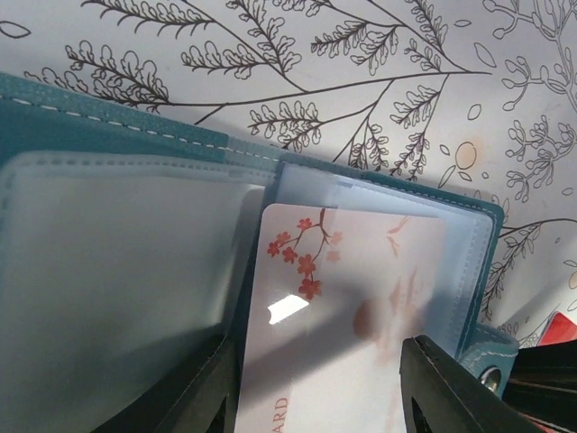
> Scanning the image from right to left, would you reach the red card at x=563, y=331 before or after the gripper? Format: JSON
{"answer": "before"}
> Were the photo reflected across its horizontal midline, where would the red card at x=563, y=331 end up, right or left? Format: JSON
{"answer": "right"}
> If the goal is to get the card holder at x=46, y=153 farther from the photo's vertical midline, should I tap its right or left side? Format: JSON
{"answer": "right"}
